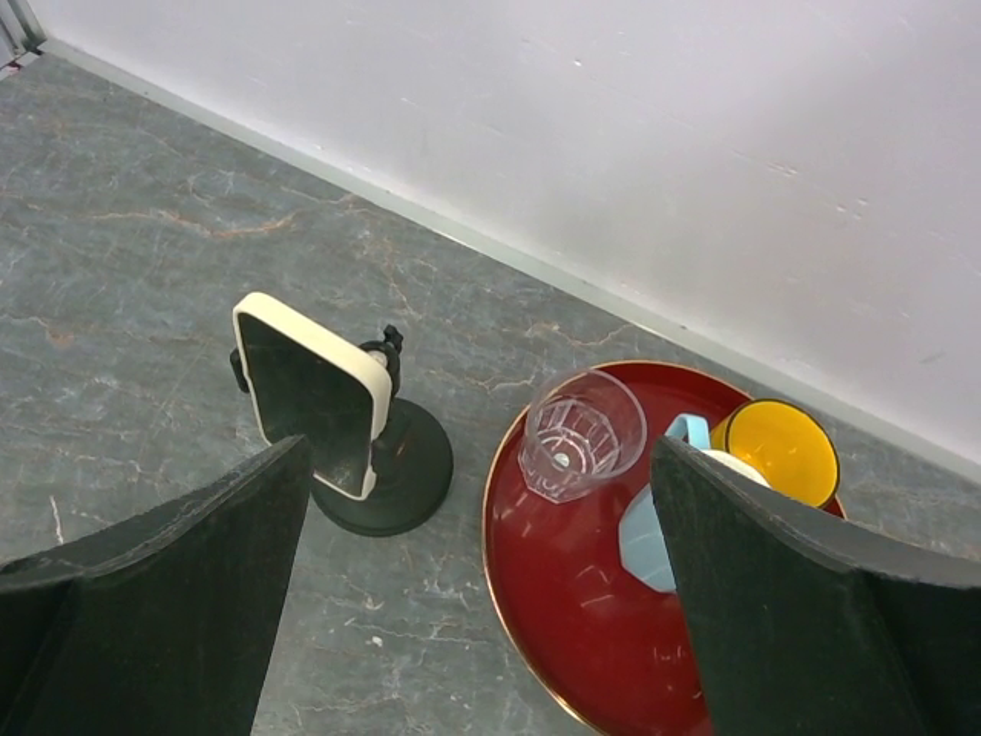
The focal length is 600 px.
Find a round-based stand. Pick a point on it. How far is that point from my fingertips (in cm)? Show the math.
Where the fingertips would meet: at (480, 452), depth ≈ 14.9 cm
Round-based stand: at (414, 459), depth ≈ 46.2 cm
Ahead = object depth − fingertip depth = 46.2 − 14.9 = 31.3 cm
Right of the fingertips ≈ -5.5 cm
Down from the fingertips ≈ 4.9 cm
Straight-line distance = √(ahead² + right² + down²) = √(31.3² + (-5.5)² + 4.9²) = 32.2 cm
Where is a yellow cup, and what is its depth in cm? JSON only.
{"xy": [768, 433], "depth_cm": 46.5}
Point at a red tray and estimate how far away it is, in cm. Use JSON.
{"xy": [604, 640], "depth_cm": 43.3}
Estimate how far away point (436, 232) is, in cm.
59.6
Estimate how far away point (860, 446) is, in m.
0.551
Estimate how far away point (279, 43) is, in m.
0.543
